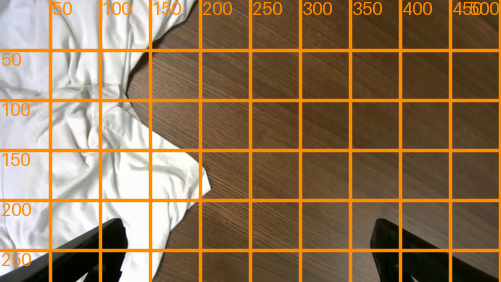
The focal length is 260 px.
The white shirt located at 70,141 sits nineteen centimetres from the gripper's fingertips.
